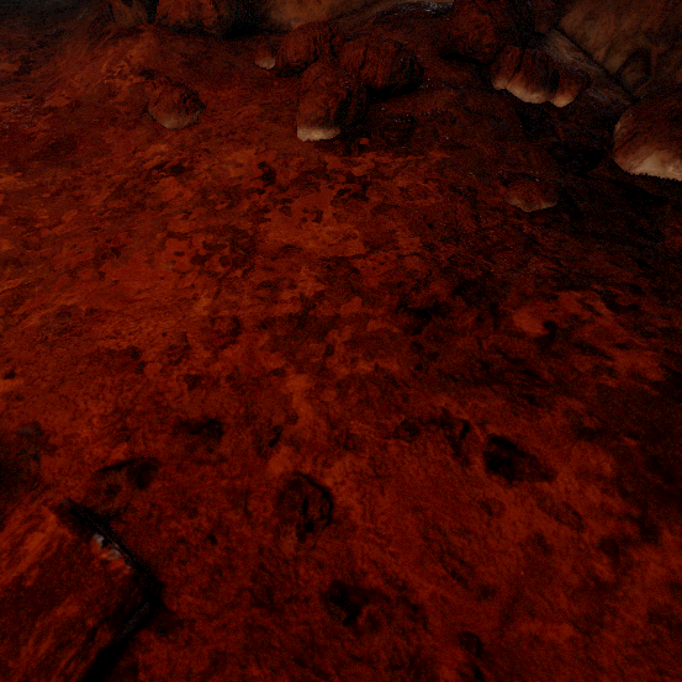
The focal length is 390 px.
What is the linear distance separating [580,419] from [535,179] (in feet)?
2.85

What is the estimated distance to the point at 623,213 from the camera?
3.45 ft

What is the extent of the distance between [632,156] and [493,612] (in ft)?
4.34

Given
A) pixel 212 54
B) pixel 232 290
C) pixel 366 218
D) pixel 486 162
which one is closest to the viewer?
pixel 232 290

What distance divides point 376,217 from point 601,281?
1.76 feet

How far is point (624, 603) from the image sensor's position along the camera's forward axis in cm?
45

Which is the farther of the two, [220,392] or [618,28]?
[618,28]

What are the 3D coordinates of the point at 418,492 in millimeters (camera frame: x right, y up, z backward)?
(103, -201, -535)

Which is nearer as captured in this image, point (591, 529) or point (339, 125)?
point (591, 529)

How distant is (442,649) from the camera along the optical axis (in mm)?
415

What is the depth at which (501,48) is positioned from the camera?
1.33 meters

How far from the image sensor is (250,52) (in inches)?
72.2

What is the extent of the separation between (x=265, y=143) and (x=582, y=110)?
1.12m

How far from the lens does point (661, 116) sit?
1.14m

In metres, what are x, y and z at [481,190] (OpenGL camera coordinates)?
(0.39, 0.42, -1.09)

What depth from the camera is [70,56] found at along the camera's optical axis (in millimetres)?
2112

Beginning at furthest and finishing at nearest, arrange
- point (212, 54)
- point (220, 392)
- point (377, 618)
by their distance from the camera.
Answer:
point (212, 54), point (220, 392), point (377, 618)

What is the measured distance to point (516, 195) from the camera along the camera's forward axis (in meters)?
1.03

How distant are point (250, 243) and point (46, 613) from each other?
0.82 m

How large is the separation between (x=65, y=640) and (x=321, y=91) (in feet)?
4.51

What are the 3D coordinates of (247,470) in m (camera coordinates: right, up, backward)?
(-0.14, -0.19, -0.60)

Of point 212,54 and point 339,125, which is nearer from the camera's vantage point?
point 339,125

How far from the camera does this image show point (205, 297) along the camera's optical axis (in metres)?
0.92
